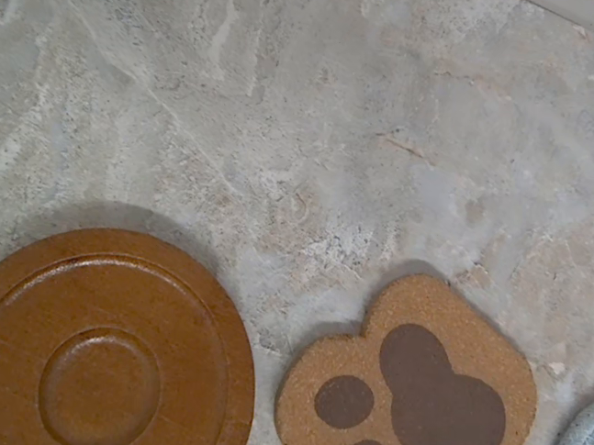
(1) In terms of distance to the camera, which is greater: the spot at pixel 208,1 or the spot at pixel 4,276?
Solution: The spot at pixel 208,1.
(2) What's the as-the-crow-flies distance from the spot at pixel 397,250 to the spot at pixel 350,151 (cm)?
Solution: 4.7 centimeters.
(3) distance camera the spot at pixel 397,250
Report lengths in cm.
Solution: 27.3 centimeters.
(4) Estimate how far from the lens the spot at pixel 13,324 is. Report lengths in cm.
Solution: 22.1 centimeters.
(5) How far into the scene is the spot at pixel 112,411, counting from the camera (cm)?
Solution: 22.8 centimeters.
